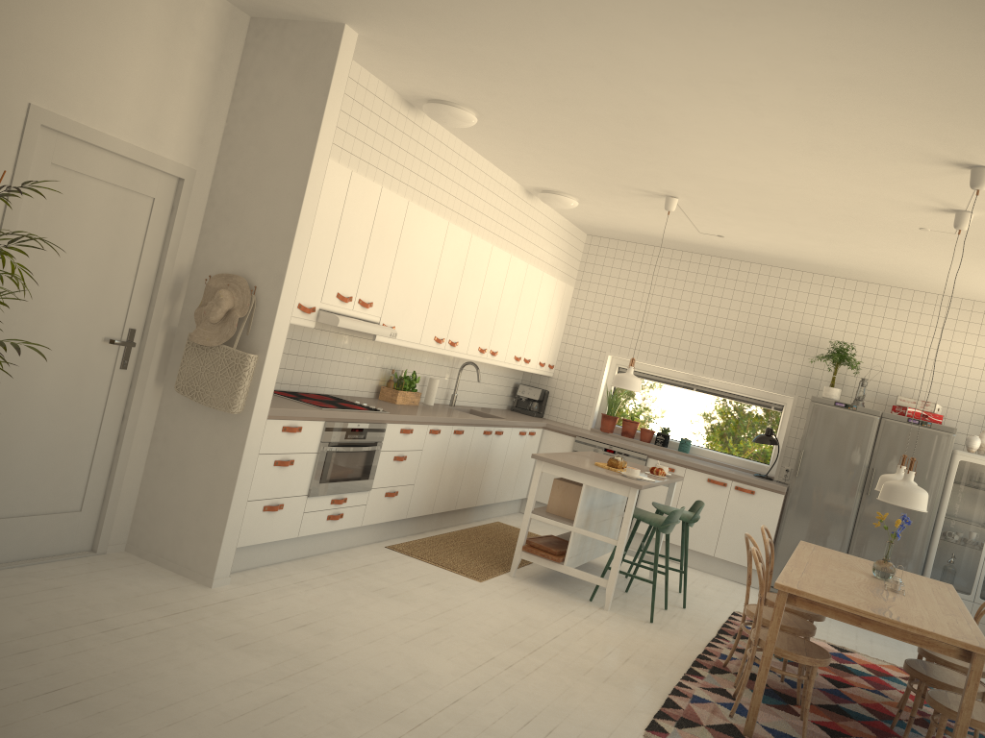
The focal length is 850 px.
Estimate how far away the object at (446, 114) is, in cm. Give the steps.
Endpoints: (422, 104), (475, 124)
Real size ≈ 35.2 cm
Apparent size = √((475 - 422)² + (124 - 104)²) = 57 px
Distance = focal length × real size / apparent size = 850 × 35.2 / 57 = 524.9 cm
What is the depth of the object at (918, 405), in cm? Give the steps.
Endpoints: (896, 401), (941, 409)
Real size ≈ 39.6 cm
Apparent size = √((941 - 896)² + (409 - 401)²) = 46 px
Distance = focal length × real size / apparent size = 850 × 39.6 / 46 = 731.7 cm
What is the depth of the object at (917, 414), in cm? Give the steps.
Endpoints: (891, 409), (942, 420)
Real size ≈ 45.0 cm
Apparent size = √((942 - 891)² + (420 - 409)²) = 52 px
Distance = focal length × real size / apparent size = 850 × 45.0 / 52 = 735.6 cm
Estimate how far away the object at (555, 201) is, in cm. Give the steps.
Endpoints: (538, 194), (577, 206)
Real size ≈ 34.9 cm
Apparent size = √((577 - 538)² + (206 - 194)²) = 41 px
Distance = focal length × real size / apparent size = 850 × 34.9 / 41 = 723.5 cm
